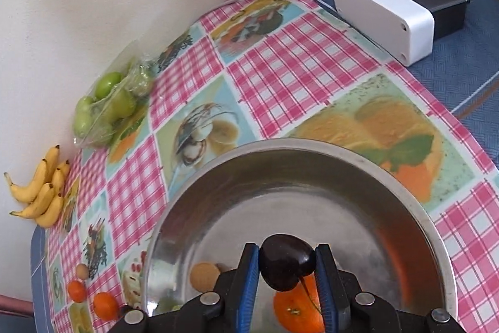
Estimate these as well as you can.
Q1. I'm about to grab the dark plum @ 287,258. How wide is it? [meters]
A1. 0.026 meters.

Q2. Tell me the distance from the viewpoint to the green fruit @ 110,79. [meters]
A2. 0.322 meters.

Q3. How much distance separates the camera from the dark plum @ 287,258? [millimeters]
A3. 109 millimeters.

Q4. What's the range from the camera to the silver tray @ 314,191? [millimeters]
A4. 178 millimeters.

